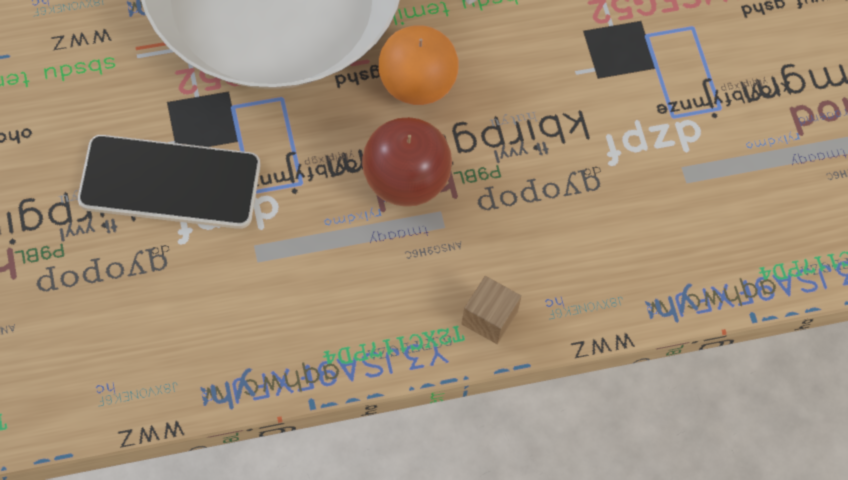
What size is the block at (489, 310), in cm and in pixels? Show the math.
Actual size ≈ 4.7 cm
Opposite edges: (477, 333), (504, 286)
Apparent size = √((504 - 477)² + (333 - 286)²) = 54 px
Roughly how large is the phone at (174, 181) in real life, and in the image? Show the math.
Actual size ≈ 15.2 cm
Opposite edges: (83, 171), (255, 191)
Apparent size = √((255 - 83)² + (191 - 171)²) = 173 px
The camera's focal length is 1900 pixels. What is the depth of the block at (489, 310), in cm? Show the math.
Distance from the camera = focal length · actual size / apparent size = 1900 · 4.7 / 54 = 165.4 cm
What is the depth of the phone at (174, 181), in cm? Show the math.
Distance from the camera = focal length · actual size / apparent size = 1900 · 15.2 / 173 = 166.9 cm
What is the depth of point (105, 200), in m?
1.655
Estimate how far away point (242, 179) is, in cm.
167.0
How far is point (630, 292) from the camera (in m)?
1.650
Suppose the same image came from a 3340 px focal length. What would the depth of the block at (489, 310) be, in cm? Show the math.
Distance from the camera = focal length · actual size / apparent size = 3340 · 4.7 / 54 = 290.7 cm
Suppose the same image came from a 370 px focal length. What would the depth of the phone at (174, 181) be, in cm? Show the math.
Distance from the camera = focal length · actual size / apparent size = 370 · 15.2 / 173 = 32.5 cm
